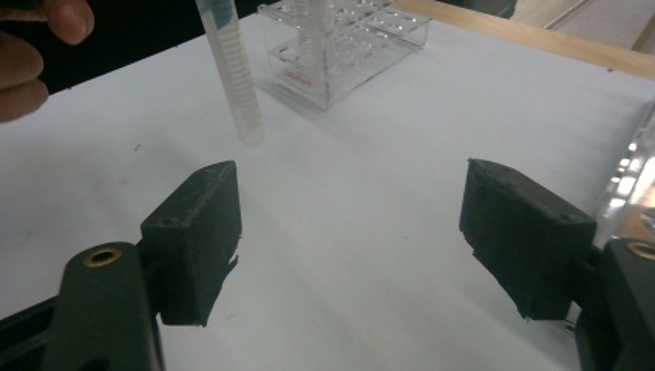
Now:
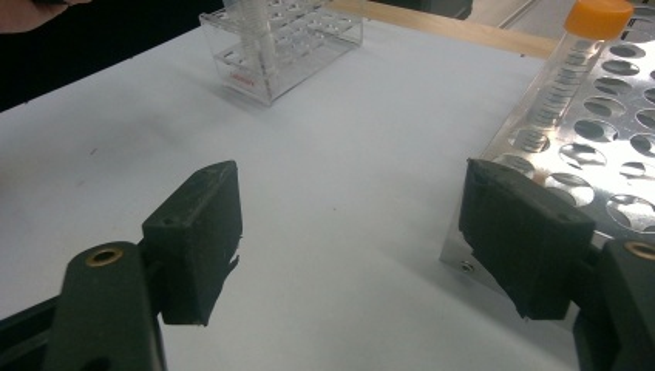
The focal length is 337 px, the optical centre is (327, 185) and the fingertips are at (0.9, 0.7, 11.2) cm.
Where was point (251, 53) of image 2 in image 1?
[311, 51]
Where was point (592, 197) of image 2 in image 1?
out of view
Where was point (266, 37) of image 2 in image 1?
[331, 35]
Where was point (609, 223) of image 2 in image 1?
out of view
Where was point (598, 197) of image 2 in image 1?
out of view
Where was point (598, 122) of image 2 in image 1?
out of view
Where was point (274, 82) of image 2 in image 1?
[333, 85]
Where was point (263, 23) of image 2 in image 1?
[328, 20]
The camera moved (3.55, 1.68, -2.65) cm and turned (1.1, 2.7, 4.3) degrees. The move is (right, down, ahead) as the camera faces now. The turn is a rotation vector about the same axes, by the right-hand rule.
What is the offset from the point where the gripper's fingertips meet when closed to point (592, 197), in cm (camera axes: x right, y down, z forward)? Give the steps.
Same point in image 1: out of view, so can't triangulate
Estimated depth ≈ 13.9 cm
Right of the camera ≈ 11.1 cm
Down from the camera ≈ 0.5 cm
From the fingertips = (right, down, depth) - fingertips = (11.1, 0.5, 13.9) - (0.9, 0.7, 11.2) = (10.2, -0.2, 2.7) cm
Between the fingers? no
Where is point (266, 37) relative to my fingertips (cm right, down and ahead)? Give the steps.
Same point in image 1: (331, 35)
Lens distortion: small
Without the rotation = (331, 35) rotated by (-1.1, -2.7, -4.3) degrees = (304, 43)
Shift in x = 304 - 266 = 38 px
Pixels from centre = 304 - 327 = -23 px
Depth = (focal length × move right - pixels from centre × move ahead) / shift = (337 × 3.55 - (-23) × (-2.65)) / 38 = (1196.35 - 60.95) / 38 = 1135.4 / 38 = 29.9 cm
Right of the camera = (x - centre x) × depth / focal length = (266 - 327) × 29.9 / 337 = -5.4 cm
Down from the camera = (y - centre y) × depth / focal length = (37 - 185) × 29.9 / 337 = -13.1 cm
From the fingertips = (right, down, depth) - fingertips = (-5.4, -13.1, 29.9) - (0.9, 0.7, 11.2) = (-6.3, -13.8, 18.7) cm
Between the fingers? no
